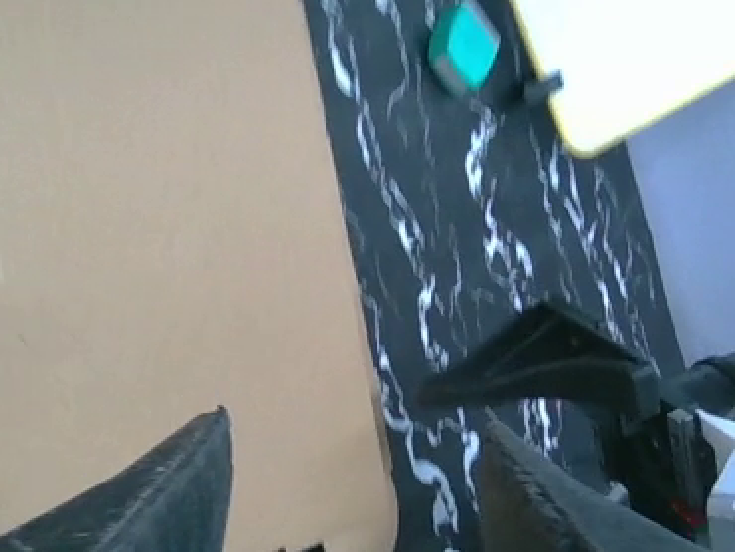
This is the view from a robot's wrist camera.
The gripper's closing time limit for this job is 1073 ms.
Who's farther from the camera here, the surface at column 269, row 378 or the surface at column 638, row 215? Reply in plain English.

The surface at column 638, row 215 is further away.

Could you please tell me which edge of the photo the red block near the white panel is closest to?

The block is green, nearest the top edge.

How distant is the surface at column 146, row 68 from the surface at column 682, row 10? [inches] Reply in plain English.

Straight line: 18 inches.

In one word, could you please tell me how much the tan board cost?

Unknown

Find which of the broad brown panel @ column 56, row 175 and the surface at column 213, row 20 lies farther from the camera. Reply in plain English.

The surface at column 213, row 20 is further.

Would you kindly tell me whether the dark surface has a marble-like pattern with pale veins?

Yes, it does.

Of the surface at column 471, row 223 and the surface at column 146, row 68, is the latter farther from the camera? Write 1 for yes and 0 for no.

0

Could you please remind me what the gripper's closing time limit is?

1073 ms

